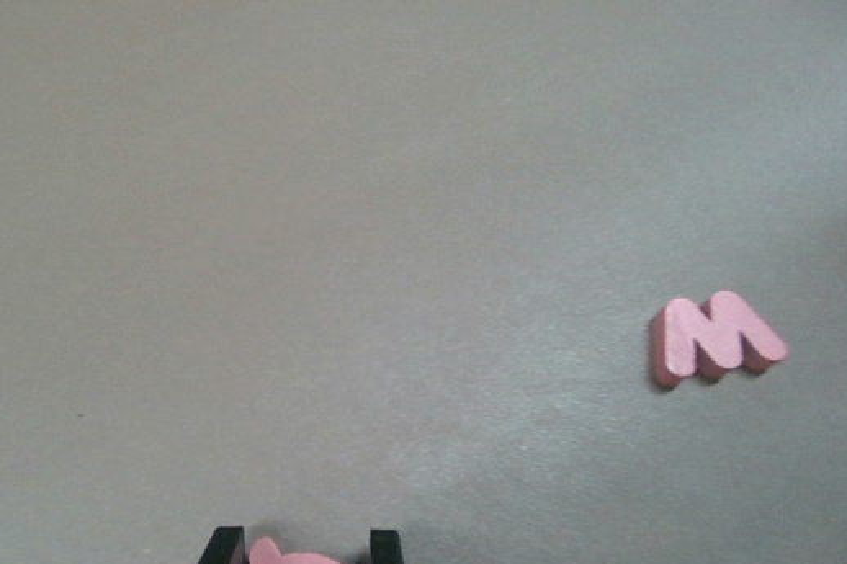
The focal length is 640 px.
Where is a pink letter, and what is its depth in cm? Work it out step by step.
Position in the image: (730, 332)
Edges: (654, 345), (769, 326)
Size in the image = √((769 - 654)² + (345 - 326)²) = 117 px
True size ≈ 3.5 cm
Distance from the camera = focal length · true size / size in the image = 640 · 3.5 / 117 = 19.1 cm
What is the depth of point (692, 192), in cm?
20.8
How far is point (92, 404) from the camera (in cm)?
17.8
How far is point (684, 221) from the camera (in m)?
0.204
